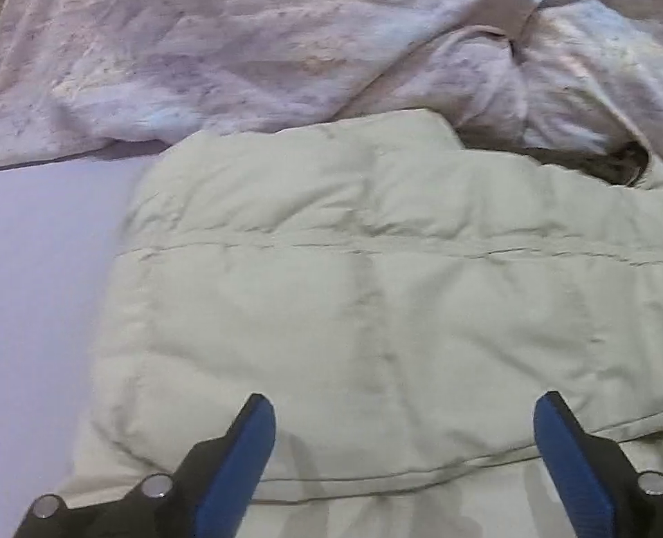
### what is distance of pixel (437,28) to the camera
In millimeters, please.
290

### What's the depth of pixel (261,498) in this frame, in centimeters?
14.3

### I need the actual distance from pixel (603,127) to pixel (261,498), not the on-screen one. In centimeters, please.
37.7

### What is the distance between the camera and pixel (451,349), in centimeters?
15.7

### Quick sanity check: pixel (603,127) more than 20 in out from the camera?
no

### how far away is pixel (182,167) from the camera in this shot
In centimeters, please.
21.8

